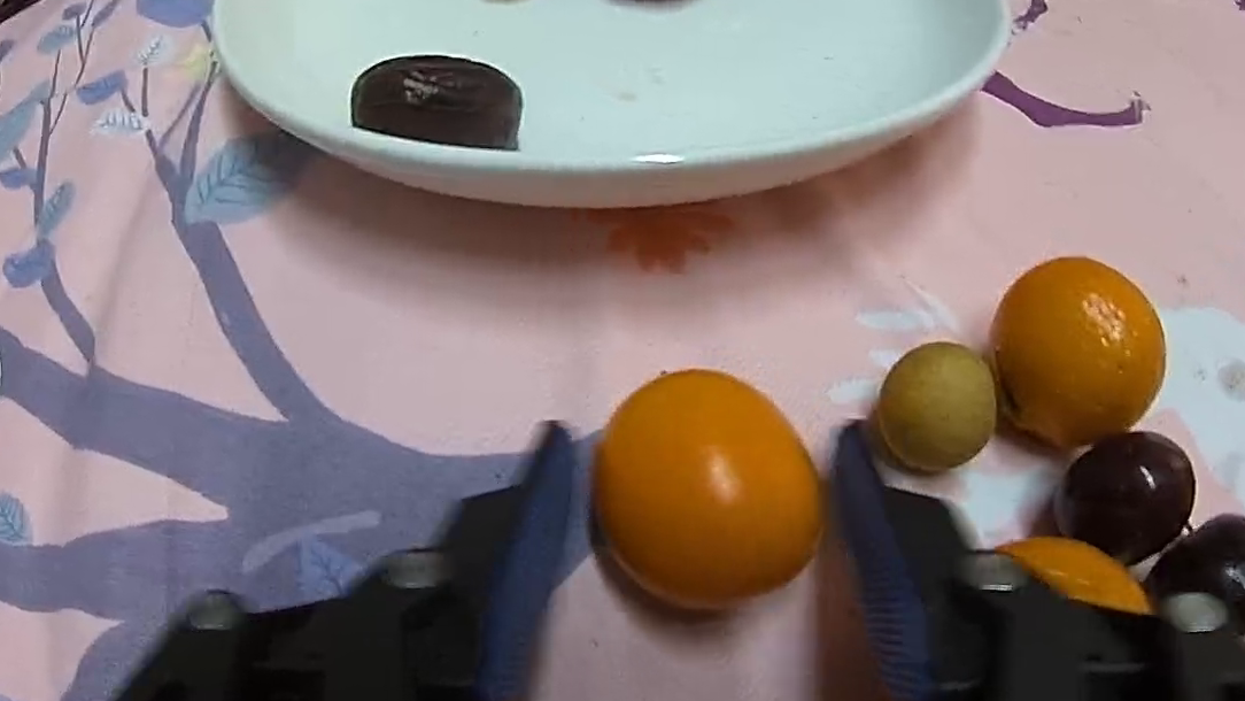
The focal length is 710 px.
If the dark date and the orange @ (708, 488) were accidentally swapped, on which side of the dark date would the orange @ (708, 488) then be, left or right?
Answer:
left
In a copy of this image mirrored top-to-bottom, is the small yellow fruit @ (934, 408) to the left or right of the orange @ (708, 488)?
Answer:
right
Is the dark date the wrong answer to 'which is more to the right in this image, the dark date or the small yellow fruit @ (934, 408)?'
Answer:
yes
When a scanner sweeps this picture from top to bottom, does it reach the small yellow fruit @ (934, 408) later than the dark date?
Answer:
yes
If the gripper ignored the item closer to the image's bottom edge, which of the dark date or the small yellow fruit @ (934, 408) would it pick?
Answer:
the dark date
